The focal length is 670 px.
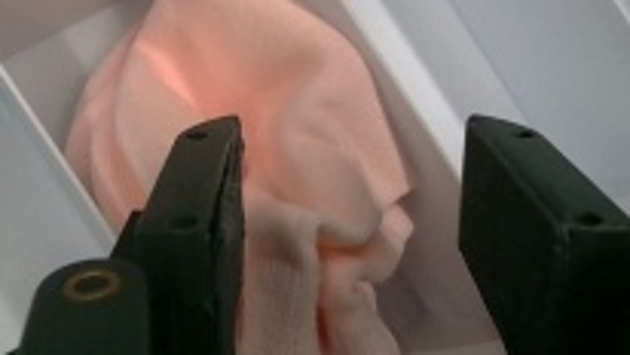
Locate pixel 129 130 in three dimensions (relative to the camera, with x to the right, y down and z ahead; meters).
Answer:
(-0.036, -0.009, 0.129)

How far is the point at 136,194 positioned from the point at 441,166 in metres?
0.058

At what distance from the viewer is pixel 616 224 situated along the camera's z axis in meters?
0.070

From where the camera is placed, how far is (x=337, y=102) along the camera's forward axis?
0.124 meters

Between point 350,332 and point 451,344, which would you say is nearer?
point 350,332

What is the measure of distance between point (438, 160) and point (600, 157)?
0.069m

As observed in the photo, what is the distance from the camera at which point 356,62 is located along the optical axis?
0.127 metres

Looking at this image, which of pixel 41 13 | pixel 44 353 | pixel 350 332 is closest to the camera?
pixel 44 353

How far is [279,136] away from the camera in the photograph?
0.406ft

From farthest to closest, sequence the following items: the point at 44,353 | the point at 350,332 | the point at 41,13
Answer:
the point at 41,13, the point at 350,332, the point at 44,353

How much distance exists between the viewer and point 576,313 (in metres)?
0.072

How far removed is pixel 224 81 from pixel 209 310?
0.077m

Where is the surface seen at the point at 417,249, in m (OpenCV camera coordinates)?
(0.022, 0.015, 0.148)

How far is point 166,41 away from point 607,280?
0.105m

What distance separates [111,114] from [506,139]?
0.279 ft

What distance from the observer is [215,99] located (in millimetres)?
141

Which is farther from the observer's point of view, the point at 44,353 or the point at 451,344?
the point at 451,344

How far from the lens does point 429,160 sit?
0.132 m

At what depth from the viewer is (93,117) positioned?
0.141 meters

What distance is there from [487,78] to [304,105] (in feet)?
0.278

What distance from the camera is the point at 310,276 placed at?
111mm

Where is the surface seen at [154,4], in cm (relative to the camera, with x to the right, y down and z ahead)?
(-3.6, -3.9, 14.6)

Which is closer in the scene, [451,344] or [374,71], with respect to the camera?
[374,71]
